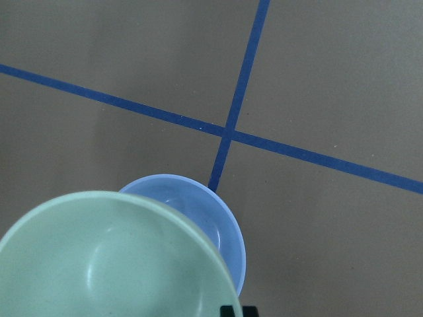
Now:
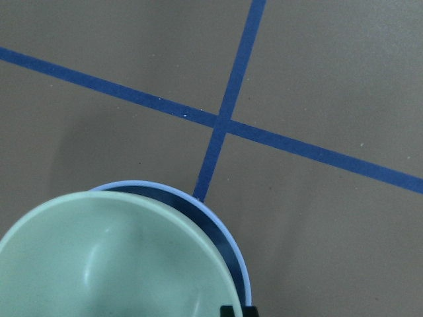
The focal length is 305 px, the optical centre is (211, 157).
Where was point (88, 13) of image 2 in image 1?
[129, 55]
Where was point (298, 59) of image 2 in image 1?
[284, 83]
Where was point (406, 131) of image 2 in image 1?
[369, 135]
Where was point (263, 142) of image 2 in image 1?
[259, 146]
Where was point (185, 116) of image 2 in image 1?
[200, 129]
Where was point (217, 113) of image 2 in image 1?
[224, 125]
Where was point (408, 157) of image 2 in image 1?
[372, 155]
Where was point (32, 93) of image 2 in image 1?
[88, 115]
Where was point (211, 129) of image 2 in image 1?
[220, 138]
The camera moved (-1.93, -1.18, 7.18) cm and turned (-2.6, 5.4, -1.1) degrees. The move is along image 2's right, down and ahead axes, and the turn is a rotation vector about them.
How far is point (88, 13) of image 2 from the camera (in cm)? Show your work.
Same point in image 1: (129, 55)
Lens distortion: small
Corrected for the turn = (129, 55) rotated by (2.6, -5.4, 1.1) degrees = (98, 34)
Disparity in y = 34 - 13 = 21 px
Pixels from centre = 34 - 157 = -123 px
Depth = (focal length × move down - pixels from centre × move ahead) / disparity = (305 × (-1.18) - (-123) × 7.18) / 21 = (-359.9 - (-883.14)) / 21 = 523.24 / 21 = 24.9 cm
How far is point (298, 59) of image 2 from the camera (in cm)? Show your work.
Same point in image 1: (284, 83)
Lens distortion: small
Corrected for the turn = (284, 83) rotated by (2.6, -5.4, 1.1) degrees = (256, 71)
Disparity in x = 256 - 298 = -42 px
Pixels from centre = 256 - 211 = 45 px
Depth = (focal length × move right - pixels from centre × move ahead) / disparity = (305 × (-1.93) - 45 × 7.18) / (-42) = (-588.65 - 323.1) / (-42) = -911.75 / (-42) = 21.7 cm
